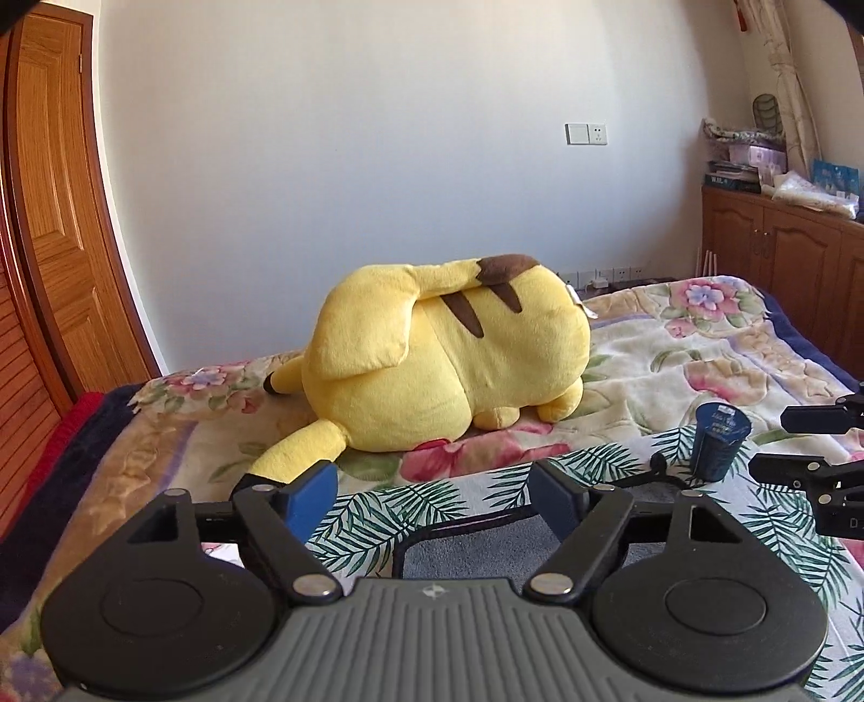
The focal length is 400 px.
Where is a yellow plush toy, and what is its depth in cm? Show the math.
Pixel: (449, 351)
Edge pixels: (389, 264), (428, 443)
Apparent size = √((428 − 389)² + (443 − 264)²) = 183 px
Actual size ≈ 22.6 cm
Distance from the camera = focal length × actual size / apparent size = 400 × 22.6 / 183 = 49.4 cm
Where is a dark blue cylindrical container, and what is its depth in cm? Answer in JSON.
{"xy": [721, 443], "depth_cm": 32.0}
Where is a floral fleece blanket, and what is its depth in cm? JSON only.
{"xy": [702, 351], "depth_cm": 60.2}
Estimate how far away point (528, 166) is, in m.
1.299
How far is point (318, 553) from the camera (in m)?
0.348
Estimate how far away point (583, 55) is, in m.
1.083
